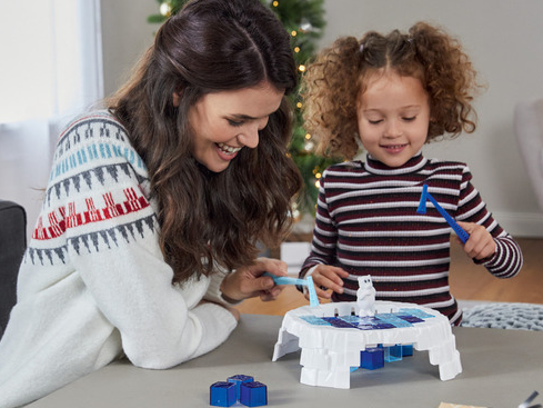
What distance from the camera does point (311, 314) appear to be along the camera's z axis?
3.48 feet

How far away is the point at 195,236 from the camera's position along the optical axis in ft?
3.70

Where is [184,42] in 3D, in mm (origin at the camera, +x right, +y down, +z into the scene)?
(-104, -193, 1106)

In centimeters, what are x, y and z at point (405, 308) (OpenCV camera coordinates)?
(15, 12, 108)

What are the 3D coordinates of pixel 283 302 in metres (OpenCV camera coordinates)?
(0.04, 0.33, 3.17)

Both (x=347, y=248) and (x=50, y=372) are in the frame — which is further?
(x=347, y=248)

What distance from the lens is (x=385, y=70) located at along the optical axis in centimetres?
139

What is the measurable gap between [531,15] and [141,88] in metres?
3.62

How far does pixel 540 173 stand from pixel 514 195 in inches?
31.3

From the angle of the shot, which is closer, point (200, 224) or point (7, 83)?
point (200, 224)

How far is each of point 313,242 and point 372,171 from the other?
0.54 feet

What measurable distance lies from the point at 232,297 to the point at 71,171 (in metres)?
0.31

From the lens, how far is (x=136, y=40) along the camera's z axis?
175 inches

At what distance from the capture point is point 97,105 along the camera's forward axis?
123 centimetres

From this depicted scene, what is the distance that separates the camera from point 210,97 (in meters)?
1.11

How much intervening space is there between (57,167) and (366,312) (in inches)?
16.1

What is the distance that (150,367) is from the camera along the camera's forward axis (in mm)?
1042

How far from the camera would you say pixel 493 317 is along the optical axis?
1509 mm

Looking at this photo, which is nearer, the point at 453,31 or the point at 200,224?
the point at 200,224

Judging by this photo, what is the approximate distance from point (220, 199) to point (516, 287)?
2424 mm

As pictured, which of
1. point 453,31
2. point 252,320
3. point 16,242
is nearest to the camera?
point 252,320

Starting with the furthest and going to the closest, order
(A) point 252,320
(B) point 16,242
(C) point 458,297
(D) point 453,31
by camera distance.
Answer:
(D) point 453,31, (C) point 458,297, (B) point 16,242, (A) point 252,320

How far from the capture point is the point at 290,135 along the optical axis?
1.32 metres
